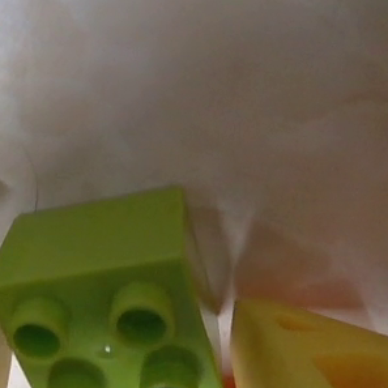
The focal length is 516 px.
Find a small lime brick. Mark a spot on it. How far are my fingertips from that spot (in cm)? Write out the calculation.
Where the fingertips would meet: at (121, 319), depth ≈ 9.3 cm
Small lime brick: at (93, 258), depth ≈ 7.8 cm
Ahead = object depth - fingertip depth = 7.8 - 9.3 = -1.5 cm
Right of the fingertips ≈ -0.4 cm
Down from the fingertips ≈ -1.5 cm
Distance = √(ahead² + right² + down²) = √((-1.5)² + (-0.4)² + (-1.5)²) = 2.2 cm
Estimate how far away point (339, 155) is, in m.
0.08
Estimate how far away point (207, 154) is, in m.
0.09
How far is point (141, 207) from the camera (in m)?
0.09
